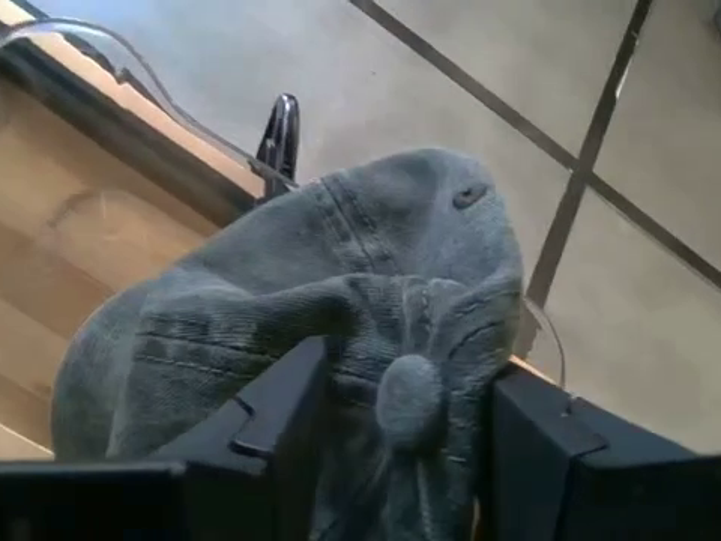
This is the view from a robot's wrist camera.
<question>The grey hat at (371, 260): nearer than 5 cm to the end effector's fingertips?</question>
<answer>yep</answer>
